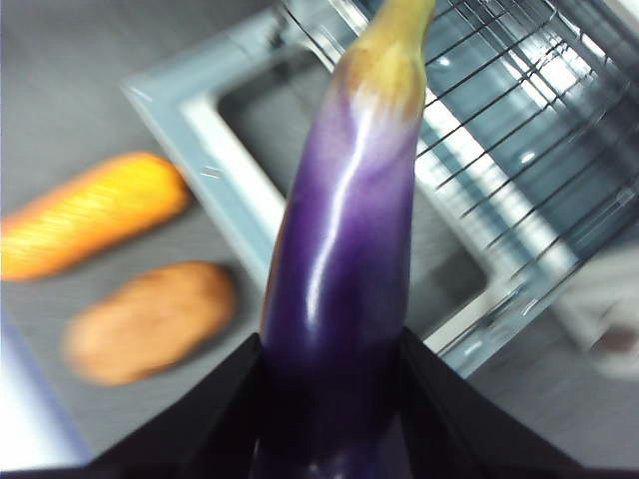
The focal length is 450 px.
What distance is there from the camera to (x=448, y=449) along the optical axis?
75 millimetres

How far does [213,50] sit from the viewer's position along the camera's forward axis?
365 mm

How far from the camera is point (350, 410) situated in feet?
0.302

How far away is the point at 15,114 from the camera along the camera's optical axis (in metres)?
0.334

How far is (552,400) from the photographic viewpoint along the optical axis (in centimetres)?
32.6

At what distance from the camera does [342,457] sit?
9.1 cm

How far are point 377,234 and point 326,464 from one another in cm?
4.8

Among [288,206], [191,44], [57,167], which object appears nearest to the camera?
[288,206]

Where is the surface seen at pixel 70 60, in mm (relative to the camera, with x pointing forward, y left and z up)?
(351, 200, 138)

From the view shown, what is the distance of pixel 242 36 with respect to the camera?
372mm

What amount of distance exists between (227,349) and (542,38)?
333 mm

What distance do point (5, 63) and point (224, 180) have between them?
0.644 feet

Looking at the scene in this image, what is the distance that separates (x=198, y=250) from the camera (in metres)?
0.322

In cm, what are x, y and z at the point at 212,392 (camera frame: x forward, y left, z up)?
(8.7, 2.2, -3.0)

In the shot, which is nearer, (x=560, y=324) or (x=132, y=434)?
(x=132, y=434)

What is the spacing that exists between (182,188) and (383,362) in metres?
0.251

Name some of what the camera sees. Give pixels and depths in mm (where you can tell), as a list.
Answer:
- wire rack (499, 131)
- eggplant (344, 250): 93 mm

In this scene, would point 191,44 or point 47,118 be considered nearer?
point 47,118
